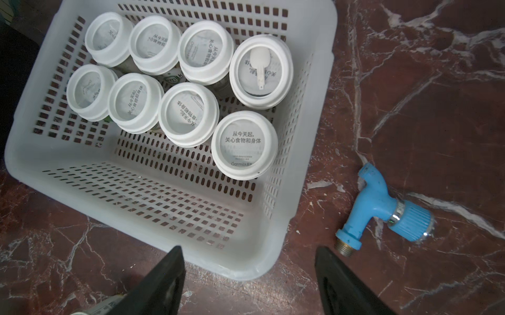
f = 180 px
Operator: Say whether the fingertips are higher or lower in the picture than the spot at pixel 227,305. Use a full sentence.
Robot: In the picture, the fingertips appear higher than the spot at pixel 227,305.
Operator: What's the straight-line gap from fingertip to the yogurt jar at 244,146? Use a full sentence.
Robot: The separation between the fingertips and the yogurt jar at 244,146 measures 11.7 centimeters.
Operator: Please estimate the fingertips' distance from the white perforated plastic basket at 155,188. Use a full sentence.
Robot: The straight-line distance between the gripper tips and the white perforated plastic basket is 20.8 centimeters.
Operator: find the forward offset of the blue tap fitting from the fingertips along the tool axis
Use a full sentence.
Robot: To be level with the blue tap fitting, the gripper must still advance 8.1 centimeters.
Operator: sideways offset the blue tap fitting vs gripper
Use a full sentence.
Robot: The lateral offset of the blue tap fitting from the gripper fingertips is 17.3 centimeters right.
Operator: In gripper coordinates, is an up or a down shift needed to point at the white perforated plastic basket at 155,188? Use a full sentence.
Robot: To aim directly at the white perforated plastic basket at 155,188, the end effector must shift, in its own frame, down.
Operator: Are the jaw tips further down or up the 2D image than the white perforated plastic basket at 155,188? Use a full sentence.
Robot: In the 2D image, the jaw tips appear further down.
